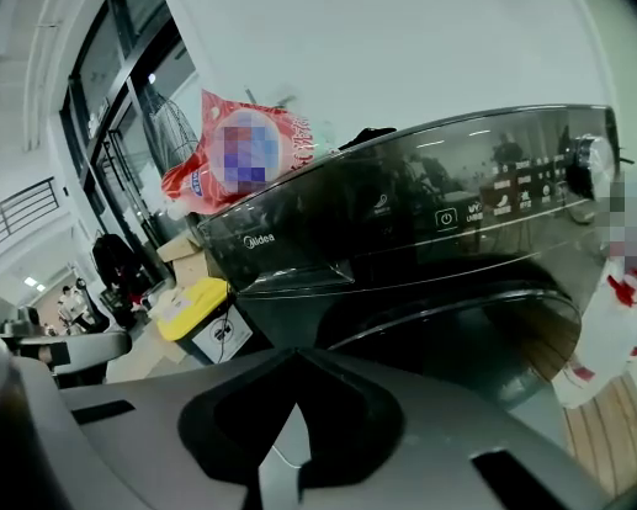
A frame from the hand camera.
Depth estimate for the spot at (228, 357), please.
[A] 136 cm
[B] 75 cm
[C] 247 cm
[D] 447 cm
B
Find out if the spot at (247, 276) is farther than 60 cm from the camera
[A] Yes
[B] No
B
Compute the depth of the spot at (298, 314) in camera coordinates.
[A] 26 cm
[B] 15 cm
[C] 44 cm
A
Which is the far one, the spot at (474, 264) or the spot at (210, 181)?
[A] the spot at (210, 181)
[B] the spot at (474, 264)
A
Camera distance of the spot at (382, 123)?
[A] 68 cm
[B] 110 cm
A
How far is the spot at (210, 181) from the spot at (228, 357)?
[A] 11 cm
[B] 43 cm
[C] 22 cm
[D] 85 cm
D
Between the spot at (247, 276) and the spot at (298, 314), how far is it?
[A] 5 cm
[B] 9 cm
B
